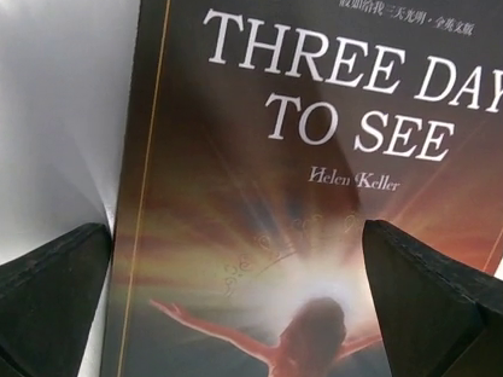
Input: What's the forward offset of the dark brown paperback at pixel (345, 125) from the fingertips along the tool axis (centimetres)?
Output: 2.0 cm.
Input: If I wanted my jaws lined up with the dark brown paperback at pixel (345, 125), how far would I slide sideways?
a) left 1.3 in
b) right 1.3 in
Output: b)
